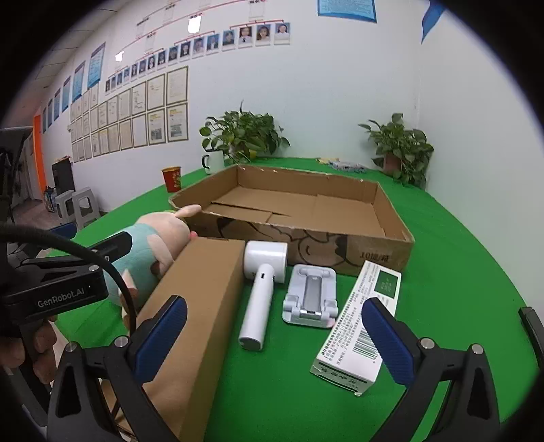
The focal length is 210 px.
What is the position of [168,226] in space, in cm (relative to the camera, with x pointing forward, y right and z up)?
(25.1, -13.8, 1.0)

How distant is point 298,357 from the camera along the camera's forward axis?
19.2cm

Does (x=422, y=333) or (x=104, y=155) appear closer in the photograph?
(x=422, y=333)

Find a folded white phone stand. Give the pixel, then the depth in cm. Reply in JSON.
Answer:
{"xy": [311, 296], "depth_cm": 24.2}

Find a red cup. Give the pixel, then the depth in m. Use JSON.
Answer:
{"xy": [172, 179], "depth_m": 0.636}

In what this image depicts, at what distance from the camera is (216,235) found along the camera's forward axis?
1.055 ft

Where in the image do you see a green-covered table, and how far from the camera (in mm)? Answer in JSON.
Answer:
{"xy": [442, 238], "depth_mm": 426}

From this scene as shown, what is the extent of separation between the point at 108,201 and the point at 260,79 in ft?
7.60

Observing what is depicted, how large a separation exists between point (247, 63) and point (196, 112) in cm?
53.8

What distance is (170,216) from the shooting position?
26.8 cm

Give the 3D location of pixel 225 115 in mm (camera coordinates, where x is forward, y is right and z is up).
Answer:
(1122, -298, 741)

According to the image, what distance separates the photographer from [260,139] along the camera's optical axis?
1034 millimetres

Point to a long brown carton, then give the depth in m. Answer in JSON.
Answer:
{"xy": [201, 306], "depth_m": 0.179}

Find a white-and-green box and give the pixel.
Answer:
[357,323]

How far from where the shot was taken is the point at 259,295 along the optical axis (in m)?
0.23

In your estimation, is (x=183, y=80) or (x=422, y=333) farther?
(x=183, y=80)

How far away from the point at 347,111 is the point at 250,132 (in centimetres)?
61.9

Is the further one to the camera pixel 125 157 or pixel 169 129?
pixel 125 157

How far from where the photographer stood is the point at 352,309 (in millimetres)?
204

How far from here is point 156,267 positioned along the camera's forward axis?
217mm

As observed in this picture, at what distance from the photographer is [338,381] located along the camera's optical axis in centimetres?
15.4

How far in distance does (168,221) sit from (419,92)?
4.762 ft

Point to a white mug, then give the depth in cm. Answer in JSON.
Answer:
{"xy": [214, 162], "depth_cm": 84.6}
